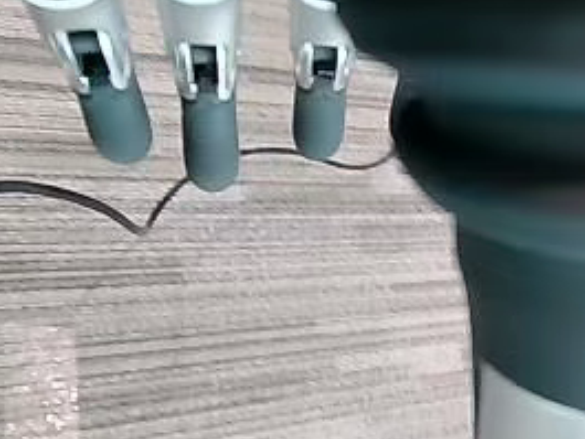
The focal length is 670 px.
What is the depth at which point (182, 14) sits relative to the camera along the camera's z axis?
0.482 feet

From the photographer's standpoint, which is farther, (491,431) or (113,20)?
(113,20)

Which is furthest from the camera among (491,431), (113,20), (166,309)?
(166,309)

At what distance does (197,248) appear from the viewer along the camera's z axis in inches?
25.54

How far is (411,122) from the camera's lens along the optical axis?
0.071 m

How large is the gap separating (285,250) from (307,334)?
89 millimetres

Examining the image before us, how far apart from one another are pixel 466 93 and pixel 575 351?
0.095 ft

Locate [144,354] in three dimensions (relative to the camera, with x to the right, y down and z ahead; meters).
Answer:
(-0.134, 0.123, 0.607)

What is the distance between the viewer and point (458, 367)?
2.450 ft

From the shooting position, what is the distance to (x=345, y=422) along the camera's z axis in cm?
67.4

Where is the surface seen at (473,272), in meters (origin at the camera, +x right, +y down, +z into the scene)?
(0.020, 0.006, 0.074)

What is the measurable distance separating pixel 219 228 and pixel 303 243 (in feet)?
0.298

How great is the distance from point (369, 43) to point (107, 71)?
0.092 m

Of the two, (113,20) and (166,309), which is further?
(166,309)

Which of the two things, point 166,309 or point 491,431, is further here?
point 166,309

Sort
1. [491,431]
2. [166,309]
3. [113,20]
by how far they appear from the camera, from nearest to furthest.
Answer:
[491,431]
[113,20]
[166,309]

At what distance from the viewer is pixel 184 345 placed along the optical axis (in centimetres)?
62.4

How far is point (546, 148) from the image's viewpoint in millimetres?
62

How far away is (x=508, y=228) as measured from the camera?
0.212 feet

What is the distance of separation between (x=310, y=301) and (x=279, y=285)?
1.48 inches

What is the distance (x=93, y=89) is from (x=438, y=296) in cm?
64.7

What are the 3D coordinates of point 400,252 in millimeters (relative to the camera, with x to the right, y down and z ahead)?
(121, 37, 744)

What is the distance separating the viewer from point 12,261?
57.8 cm
